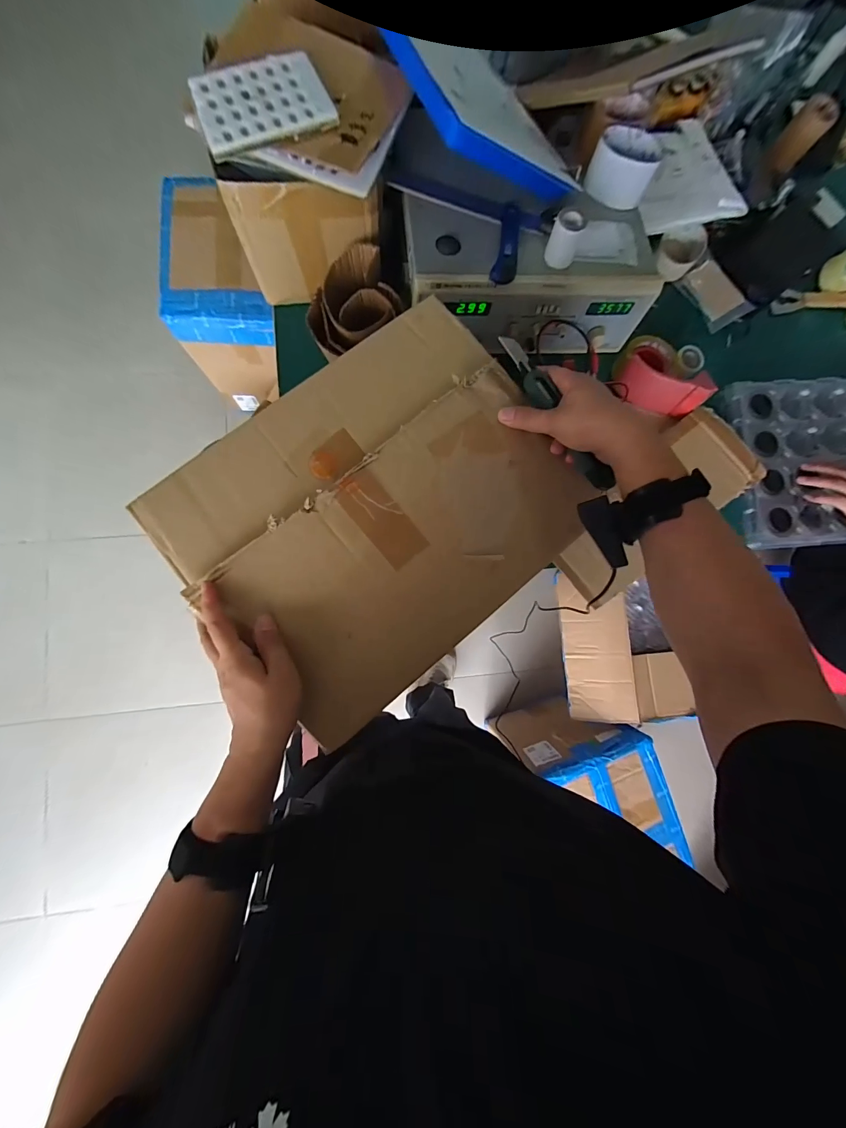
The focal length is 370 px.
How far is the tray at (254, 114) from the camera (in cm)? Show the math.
Endpoints: (197, 125), (324, 84)
Real size ≈ 15.8 cm
Size in the image = √((324 − 197)² + (125 − 84)²) = 133 px
Depth = focal length × real size ÷ size in the image = 370 × 15.8 ÷ 133 = 44.0 cm
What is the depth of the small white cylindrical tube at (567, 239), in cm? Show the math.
Endpoints: (574, 209), (554, 269)
Real size ≈ 8.6 cm
Size in the image = √((574 − 554)² + (269 − 209)²) = 63 px
Depth = focal length × real size ÷ size in the image = 370 × 8.6 ÷ 63 = 50.5 cm
